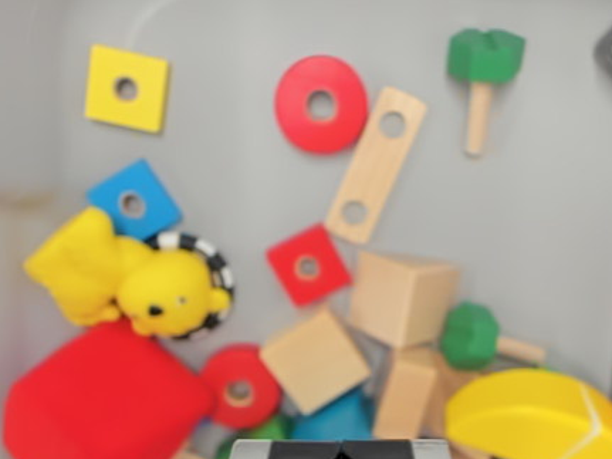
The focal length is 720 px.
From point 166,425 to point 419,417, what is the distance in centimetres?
12.9

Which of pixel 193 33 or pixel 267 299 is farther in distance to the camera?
pixel 267 299

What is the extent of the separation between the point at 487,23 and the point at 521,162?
7.3cm

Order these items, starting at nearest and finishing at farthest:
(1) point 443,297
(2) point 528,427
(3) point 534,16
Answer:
(2) point 528,427, (3) point 534,16, (1) point 443,297

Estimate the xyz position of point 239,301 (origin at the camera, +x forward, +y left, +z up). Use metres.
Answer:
(0.402, 0.037, -0.040)

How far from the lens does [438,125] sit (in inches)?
14.78

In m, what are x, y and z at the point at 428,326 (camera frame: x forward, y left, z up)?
(0.386, -0.066, -0.053)

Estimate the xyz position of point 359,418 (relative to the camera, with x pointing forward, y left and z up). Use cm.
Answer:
(37.4, -2.8, -10.0)

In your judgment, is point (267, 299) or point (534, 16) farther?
point (267, 299)

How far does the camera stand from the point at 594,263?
15.23 inches

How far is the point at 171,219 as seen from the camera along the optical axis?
0.39 m

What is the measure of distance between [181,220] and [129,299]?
5.2 cm

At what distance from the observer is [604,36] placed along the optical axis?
358 millimetres

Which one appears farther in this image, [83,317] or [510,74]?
[83,317]

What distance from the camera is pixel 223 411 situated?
1.320 feet

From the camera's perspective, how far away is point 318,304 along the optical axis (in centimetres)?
40.0

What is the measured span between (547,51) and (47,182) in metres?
0.26

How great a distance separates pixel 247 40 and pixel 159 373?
176 mm

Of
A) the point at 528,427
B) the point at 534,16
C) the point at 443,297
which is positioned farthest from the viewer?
the point at 443,297

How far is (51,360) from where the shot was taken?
37.0 cm

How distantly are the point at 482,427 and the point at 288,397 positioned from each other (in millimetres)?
124

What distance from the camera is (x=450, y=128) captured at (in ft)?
1.23

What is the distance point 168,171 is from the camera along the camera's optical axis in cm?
38.8
